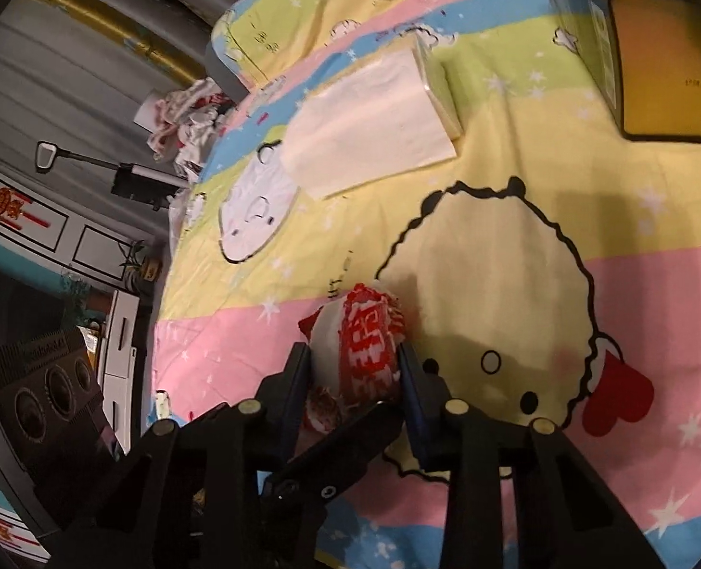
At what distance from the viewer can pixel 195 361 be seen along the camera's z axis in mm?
273

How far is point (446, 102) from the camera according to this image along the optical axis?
0.485 feet

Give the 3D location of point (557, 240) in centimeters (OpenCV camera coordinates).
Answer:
(9.4, -2.0, 11.0)

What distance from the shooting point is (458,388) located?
0.12 meters

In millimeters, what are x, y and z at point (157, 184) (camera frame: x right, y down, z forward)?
(-878, -446, 1079)

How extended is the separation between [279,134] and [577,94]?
0.32 m

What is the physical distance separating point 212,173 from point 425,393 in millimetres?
486

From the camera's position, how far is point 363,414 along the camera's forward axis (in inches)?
3.51

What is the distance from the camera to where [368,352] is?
10.8 cm

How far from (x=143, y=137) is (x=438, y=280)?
1618mm

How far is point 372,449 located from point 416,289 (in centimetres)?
8.6

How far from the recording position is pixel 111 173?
1.22 metres

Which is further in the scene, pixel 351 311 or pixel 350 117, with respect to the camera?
pixel 350 117

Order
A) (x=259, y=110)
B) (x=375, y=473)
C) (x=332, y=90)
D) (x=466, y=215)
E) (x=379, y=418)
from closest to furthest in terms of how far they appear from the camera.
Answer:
1. (x=379, y=418)
2. (x=375, y=473)
3. (x=466, y=215)
4. (x=332, y=90)
5. (x=259, y=110)

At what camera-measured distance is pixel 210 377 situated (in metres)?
0.25

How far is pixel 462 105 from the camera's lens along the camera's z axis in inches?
6.55

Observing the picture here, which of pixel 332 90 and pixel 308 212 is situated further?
pixel 308 212
